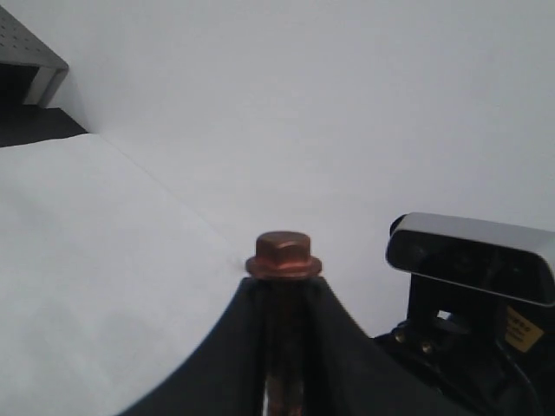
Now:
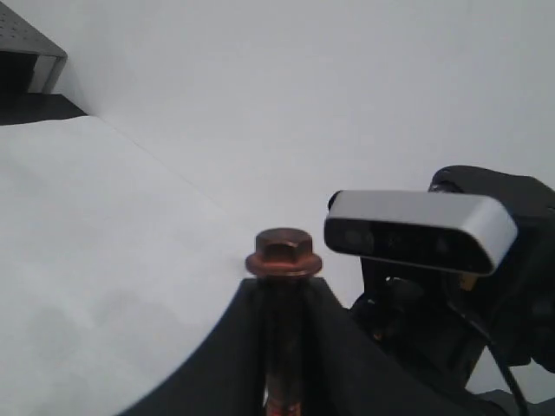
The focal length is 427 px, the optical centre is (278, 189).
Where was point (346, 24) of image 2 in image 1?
[369, 65]
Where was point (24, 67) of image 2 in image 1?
[24, 79]
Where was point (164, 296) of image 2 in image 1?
[174, 343]
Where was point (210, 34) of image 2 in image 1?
[227, 60]
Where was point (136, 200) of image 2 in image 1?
[140, 231]
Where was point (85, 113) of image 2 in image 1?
[85, 130]
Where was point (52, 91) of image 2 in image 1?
[50, 104]
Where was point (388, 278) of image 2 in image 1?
moved
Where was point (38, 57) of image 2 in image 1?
[39, 69]
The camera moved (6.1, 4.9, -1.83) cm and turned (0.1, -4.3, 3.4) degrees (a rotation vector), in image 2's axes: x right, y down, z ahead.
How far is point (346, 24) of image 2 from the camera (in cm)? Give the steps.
Same point in image 1: (369, 65)
Lens distortion: small
With the camera's turn undone = (369, 65) rotated by (-0.1, 4.3, -3.4) degrees = (395, 57)
Disparity in x = 395 - 346 = 49 px
Pixels from centre = 395 - 278 = 117 px
Depth = (focal length · move right - pixels from centre · move ahead) / disparity = (427 · 6.1 - 117 · (-1.83)) / 49 = (2604.7 - (-214.11)) / 49 = 2818.81 / 49 = 57.5 cm
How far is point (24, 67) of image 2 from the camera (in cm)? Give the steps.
Same point in image 1: (24, 79)
Lens distortion: small
With the camera's turn undone = (24, 79) rotated by (-0.1, 4.3, -3.4) degrees = (60, 98)
Disparity in x = 60 - 24 = 36 px
Pixels from centre = 60 - 278 = -218 px
Depth = (focal length · move right - pixels from centre · move ahead) / disparity = (427 · 6.1 - (-218) · (-1.83)) / 36 = (2604.7 - 398.94) / 36 = 2205.76 / 36 = 61.3 cm
